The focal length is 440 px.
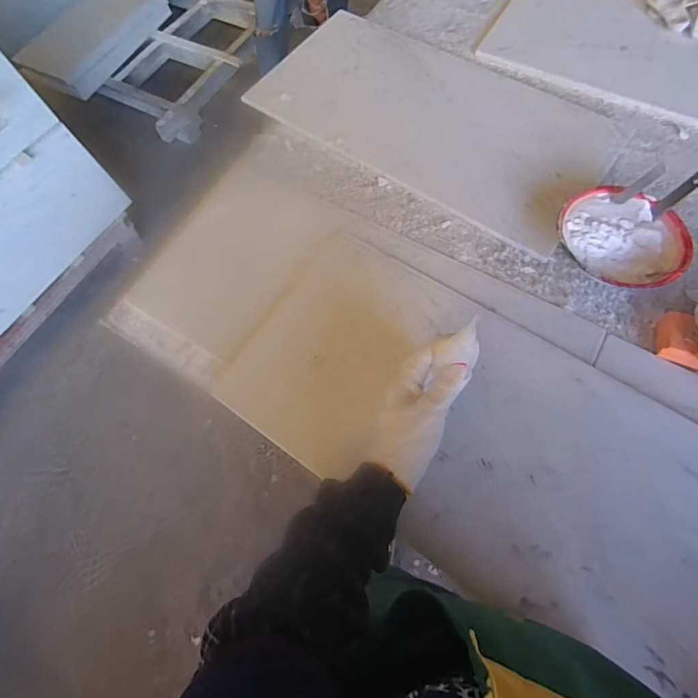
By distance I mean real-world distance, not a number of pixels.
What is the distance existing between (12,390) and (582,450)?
157.9 cm

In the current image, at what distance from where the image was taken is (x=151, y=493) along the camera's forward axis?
131.8 cm

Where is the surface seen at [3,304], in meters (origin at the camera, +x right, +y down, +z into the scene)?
(-1.030, -0.140, 1.254)

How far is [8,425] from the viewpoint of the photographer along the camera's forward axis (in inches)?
54.48

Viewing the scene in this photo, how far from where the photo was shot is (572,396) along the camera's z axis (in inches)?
21.92

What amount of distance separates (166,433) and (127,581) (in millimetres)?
404

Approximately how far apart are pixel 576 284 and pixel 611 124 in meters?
0.312

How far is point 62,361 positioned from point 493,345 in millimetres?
1495

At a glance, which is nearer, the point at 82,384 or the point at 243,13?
the point at 82,384

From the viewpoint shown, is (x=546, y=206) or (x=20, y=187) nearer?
(x=546, y=206)

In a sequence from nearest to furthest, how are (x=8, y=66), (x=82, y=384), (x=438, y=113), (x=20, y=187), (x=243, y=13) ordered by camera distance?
(x=438, y=113) < (x=8, y=66) < (x=20, y=187) < (x=82, y=384) < (x=243, y=13)

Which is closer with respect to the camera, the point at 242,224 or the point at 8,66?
the point at 242,224

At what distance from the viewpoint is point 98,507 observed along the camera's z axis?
4.237 ft

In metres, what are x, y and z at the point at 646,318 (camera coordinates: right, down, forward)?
(0.403, -0.047, 0.623)

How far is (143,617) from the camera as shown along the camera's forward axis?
123.9cm

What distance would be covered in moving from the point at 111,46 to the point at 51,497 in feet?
5.518

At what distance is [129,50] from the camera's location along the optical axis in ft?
5.411

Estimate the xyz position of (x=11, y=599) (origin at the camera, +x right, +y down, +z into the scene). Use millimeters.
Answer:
(-949, 692, 1248)

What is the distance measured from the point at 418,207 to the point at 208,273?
34.7cm

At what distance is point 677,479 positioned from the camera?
20.59 inches

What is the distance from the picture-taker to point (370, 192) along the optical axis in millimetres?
700

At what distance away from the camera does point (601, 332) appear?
0.606 metres

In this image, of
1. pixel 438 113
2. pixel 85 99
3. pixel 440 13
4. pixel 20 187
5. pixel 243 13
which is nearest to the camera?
pixel 438 113
